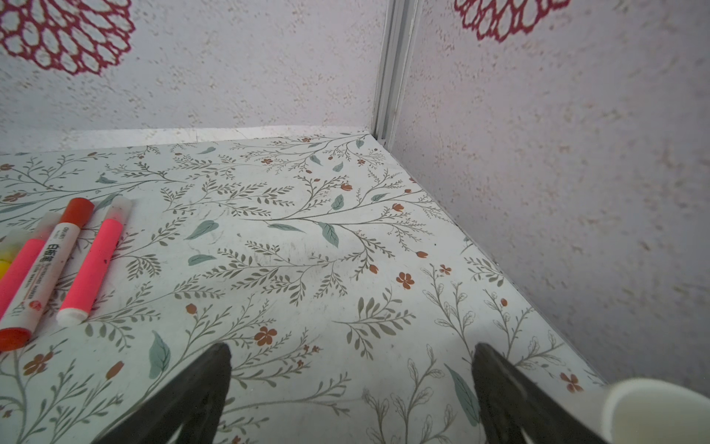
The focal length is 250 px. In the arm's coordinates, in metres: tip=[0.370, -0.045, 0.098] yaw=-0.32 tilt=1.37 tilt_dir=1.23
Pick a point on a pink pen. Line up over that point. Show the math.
Pink pen: pixel (82, 293)
Spot straight below the gripper: (341, 429)
Gap right in the image: about -0.192 m
Gap up in the image: about 0.069 m
Image right, in the arm's axes = (cos(yaw), sin(yaw)) = (cos(-0.32), sin(-0.32)) = (0.949, -0.315)
Image up, in the arm's axes = (-sin(yaw), cos(yaw)) = (0.315, 0.949)
Move = gap right * image right + gap up * image up = -0.192 * (0.949, -0.315) + 0.069 * (0.315, 0.949) = (-0.160, 0.126) m
Target = tip + move = (0.370, -0.045) + (-0.160, 0.126) = (0.210, 0.081) m
Distance to move = sqrt((-0.160)^2 + 0.126^2) = 0.204 m
Lined up to begin with (within 0.02 m)? 0.204 >= 0.02, so no
